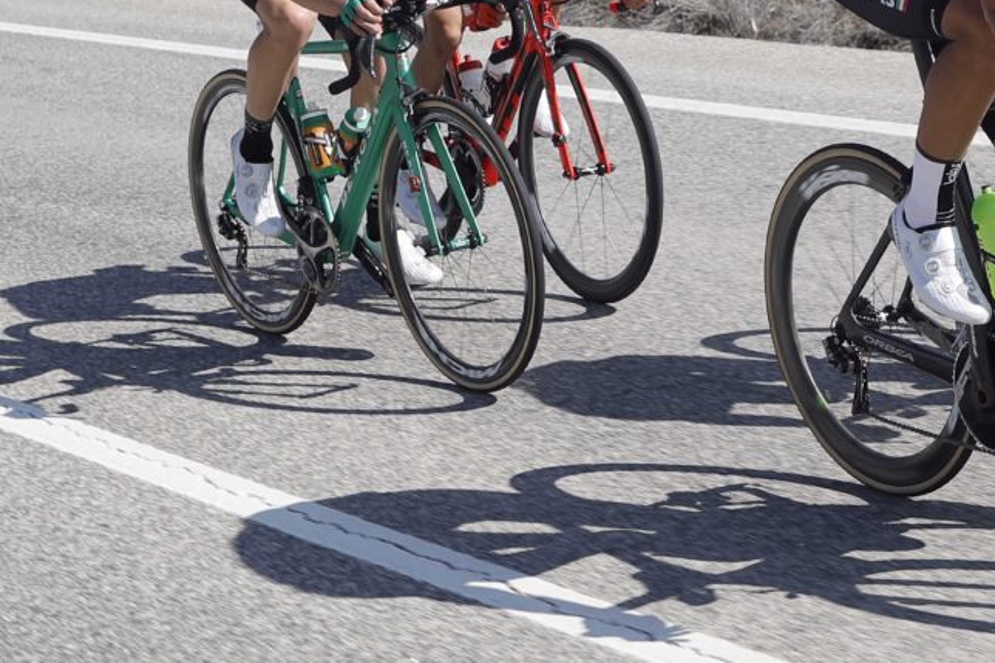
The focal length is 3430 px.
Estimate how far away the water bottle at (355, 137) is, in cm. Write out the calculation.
Edge pixels: (368, 108), (342, 157)
Physical size ~ 18.3 cm
Apparent size = sqrt((368 - 342)**2 + (157 - 108)**2) = 55 px
Distance from the camera = focal length * physical size / apparent size = 3430 * 18.3 / 55 = 1141.3 cm
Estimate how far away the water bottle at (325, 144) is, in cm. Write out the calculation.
Edge pixels: (312, 110), (330, 179)
Physical size ~ 23.5 cm
Apparent size = sqrt((330 - 312)**2 + (179 - 110)**2) = 71 px
Distance from the camera = focal length * physical size / apparent size = 3430 * 23.5 / 71 = 1135.3 cm
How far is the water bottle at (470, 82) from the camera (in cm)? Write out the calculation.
Edge pixels: (479, 59), (484, 116)
Physical size ~ 21.3 cm
Apparent size = sqrt((484 - 479)**2 + (116 - 59)**2) = 57 px
Distance from the camera = focal length * physical size / apparent size = 3430 * 21.3 / 57 = 1281.7 cm
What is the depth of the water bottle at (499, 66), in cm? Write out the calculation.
Edge pixels: (511, 36), (490, 97)
Physical size ~ 23.3 cm
Apparent size = sqrt((511 - 490)**2 + (97 - 36)**2) = 65 px
Distance from the camera = focal length * physical size / apparent size = 3430 * 23.3 / 65 = 1229.5 cm
